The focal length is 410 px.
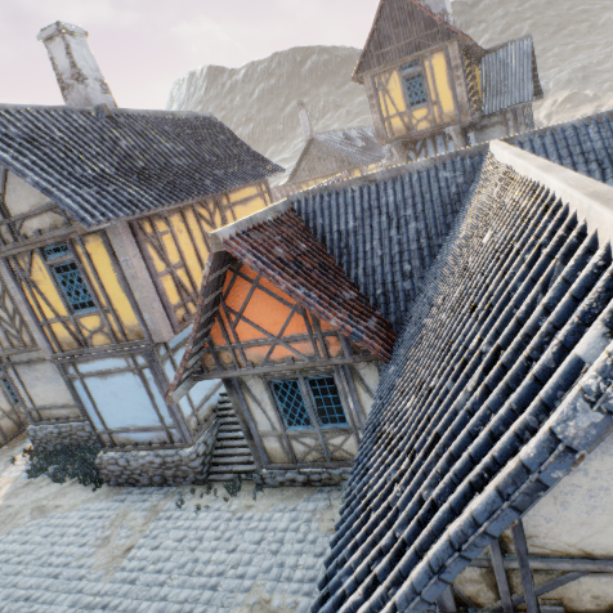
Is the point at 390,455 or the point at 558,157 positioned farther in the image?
the point at 558,157

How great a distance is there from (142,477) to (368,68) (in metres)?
17.1

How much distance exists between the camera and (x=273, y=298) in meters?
7.89

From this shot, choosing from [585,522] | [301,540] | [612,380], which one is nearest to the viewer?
[612,380]

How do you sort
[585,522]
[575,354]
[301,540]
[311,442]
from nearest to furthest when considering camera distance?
[575,354] < [585,522] < [301,540] < [311,442]

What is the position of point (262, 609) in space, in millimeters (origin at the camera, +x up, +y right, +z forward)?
(-5266, -723, 7825)

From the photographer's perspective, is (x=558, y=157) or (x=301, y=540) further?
(x=301, y=540)

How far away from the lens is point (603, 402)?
4.63ft

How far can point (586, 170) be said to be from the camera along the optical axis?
678 cm

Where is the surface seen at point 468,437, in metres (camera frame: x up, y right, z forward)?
(-0.73, 0.92, 2.33)

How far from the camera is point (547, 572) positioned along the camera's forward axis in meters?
2.90

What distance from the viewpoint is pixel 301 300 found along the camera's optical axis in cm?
688

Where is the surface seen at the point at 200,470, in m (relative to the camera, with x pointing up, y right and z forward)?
(-4.16, -2.66, 11.35)

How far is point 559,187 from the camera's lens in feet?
8.20

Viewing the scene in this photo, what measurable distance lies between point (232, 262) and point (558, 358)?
21.8 feet

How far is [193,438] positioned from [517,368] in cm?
1068

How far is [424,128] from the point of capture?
1669 centimetres

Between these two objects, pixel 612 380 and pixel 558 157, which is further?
pixel 558 157

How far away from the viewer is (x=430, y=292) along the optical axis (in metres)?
6.32

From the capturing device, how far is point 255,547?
357 inches

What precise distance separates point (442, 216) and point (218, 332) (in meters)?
5.07

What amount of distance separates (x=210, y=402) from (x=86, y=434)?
545 cm

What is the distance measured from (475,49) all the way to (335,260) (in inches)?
583
